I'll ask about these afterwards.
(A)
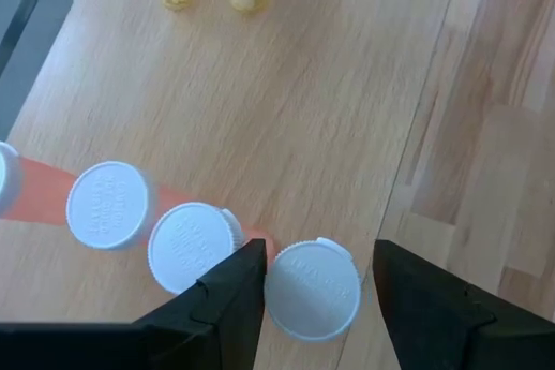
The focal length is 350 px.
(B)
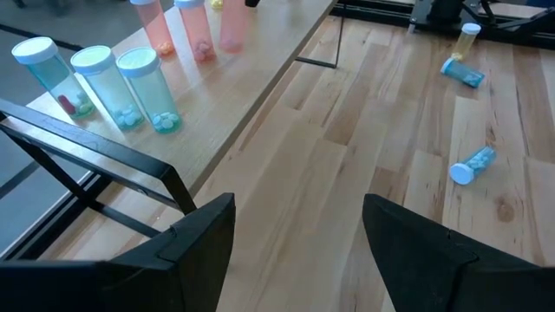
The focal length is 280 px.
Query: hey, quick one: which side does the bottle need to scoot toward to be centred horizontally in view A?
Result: right
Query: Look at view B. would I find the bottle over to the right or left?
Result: left
